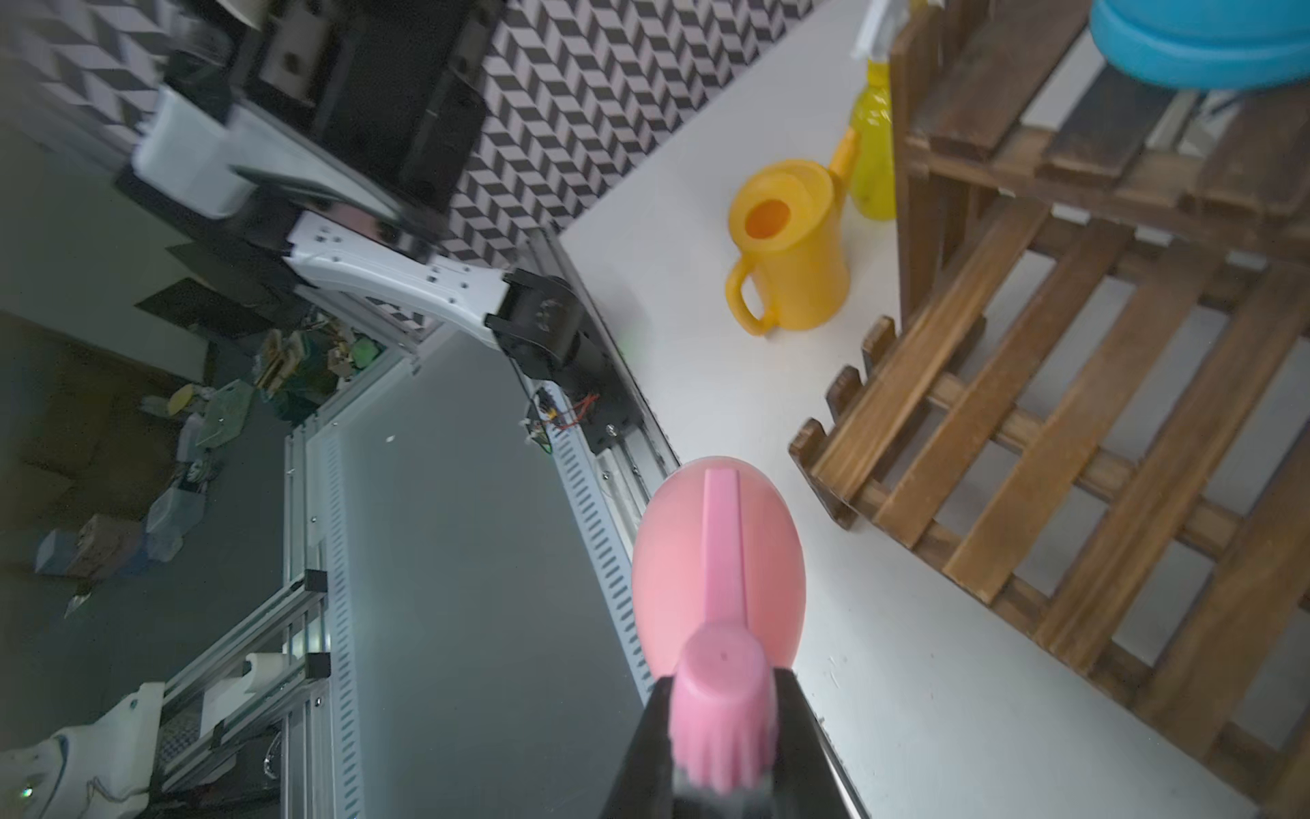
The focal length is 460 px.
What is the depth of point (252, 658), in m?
0.558
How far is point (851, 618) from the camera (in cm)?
35.9
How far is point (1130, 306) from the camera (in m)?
0.232
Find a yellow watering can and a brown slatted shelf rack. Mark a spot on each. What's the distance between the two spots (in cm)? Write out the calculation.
Yellow watering can: at (784, 214), depth ≈ 40.4 cm
Brown slatted shelf rack: at (984, 172), depth ≈ 16.5 cm
Gap across the image ≈ 8.9 cm
Depth gap = 40.4 - 16.5 = 23.9 cm
Total distance = √(gap across the image² + depth gap²) = √(8.9² + 23.9²) = 25.5 cm
